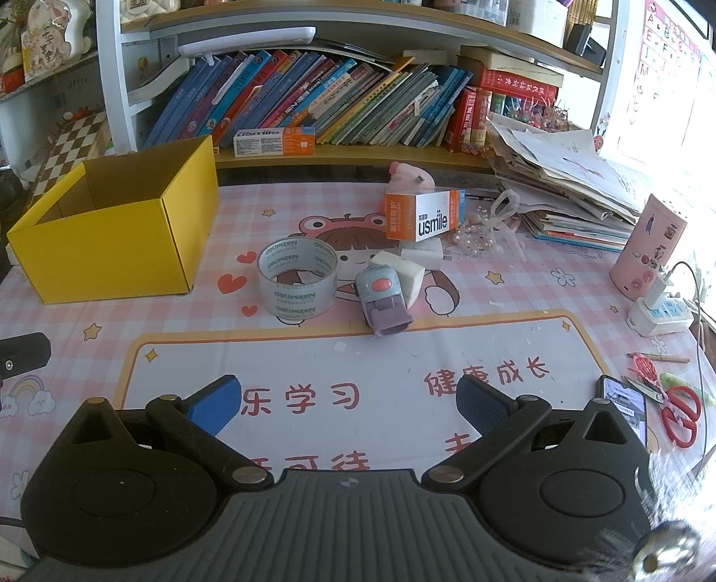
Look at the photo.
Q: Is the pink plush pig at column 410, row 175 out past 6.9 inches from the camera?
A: yep
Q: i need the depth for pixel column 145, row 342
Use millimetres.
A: approximately 295 millimetres
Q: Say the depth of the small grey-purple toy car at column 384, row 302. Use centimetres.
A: approximately 29.9 centimetres
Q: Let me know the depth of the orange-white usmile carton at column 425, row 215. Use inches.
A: approximately 14.5 inches
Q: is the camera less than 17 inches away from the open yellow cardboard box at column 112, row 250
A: yep
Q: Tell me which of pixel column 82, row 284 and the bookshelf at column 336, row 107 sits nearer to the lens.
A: pixel column 82, row 284
